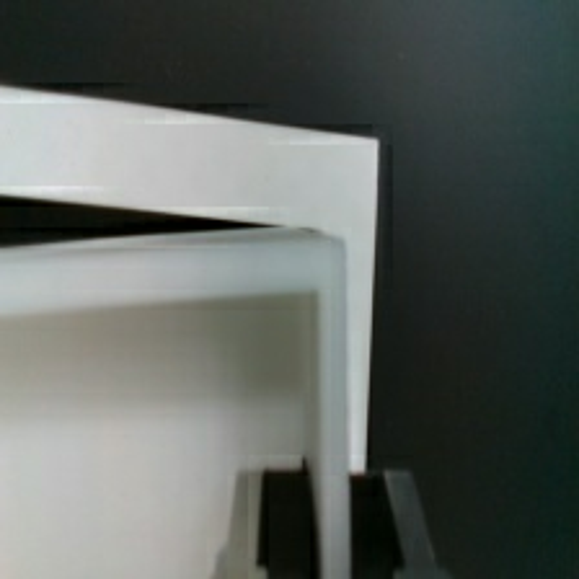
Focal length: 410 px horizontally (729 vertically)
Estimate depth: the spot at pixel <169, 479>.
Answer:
about 9.7 cm
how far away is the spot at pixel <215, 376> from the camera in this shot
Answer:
about 9.6 cm
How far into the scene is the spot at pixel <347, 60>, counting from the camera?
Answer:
about 17.8 cm
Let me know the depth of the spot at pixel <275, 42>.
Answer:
about 17.5 cm
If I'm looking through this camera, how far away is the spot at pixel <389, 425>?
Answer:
about 18.8 cm
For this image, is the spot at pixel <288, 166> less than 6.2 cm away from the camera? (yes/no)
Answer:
no
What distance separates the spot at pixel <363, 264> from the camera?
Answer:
about 15.2 cm
